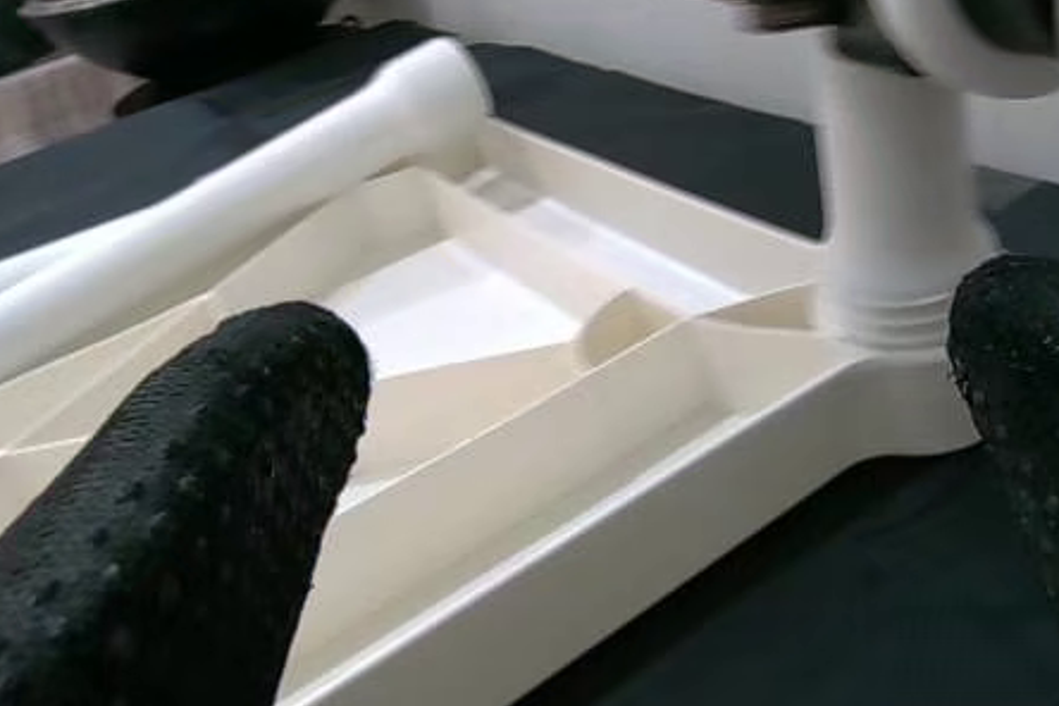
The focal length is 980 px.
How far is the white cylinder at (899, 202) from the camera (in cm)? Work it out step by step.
Actual size ≈ 4.0 cm
Opposite edges: (824, 203), (977, 201)
Size in pixels = √((977 − 824)² + (203 − 201)²) = 153 px
Depth = focal length × actual size / size in pixels = 980 × 4.0 / 153 = 25.6 cm
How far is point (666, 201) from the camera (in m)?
0.378
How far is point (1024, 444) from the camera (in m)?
0.084
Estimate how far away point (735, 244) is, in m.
0.345
